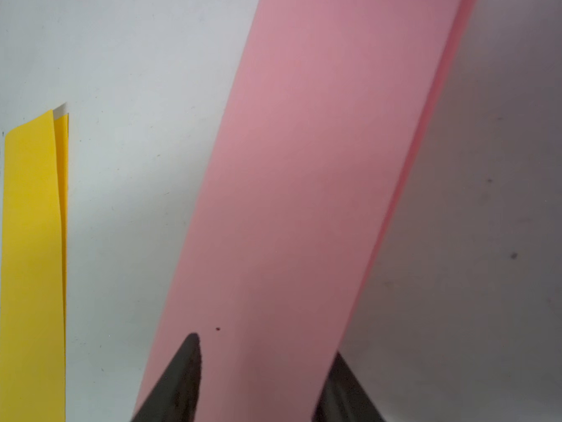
**What lateral correction lines the TCP up with the yellow paper near [29, 416]? Tell me briefly.**
I'd say 188 mm left.

**Along the approach axis, how far is the yellow paper near [29, 416] ahead of the jaws? Tell me briefly.**
64 mm forward.

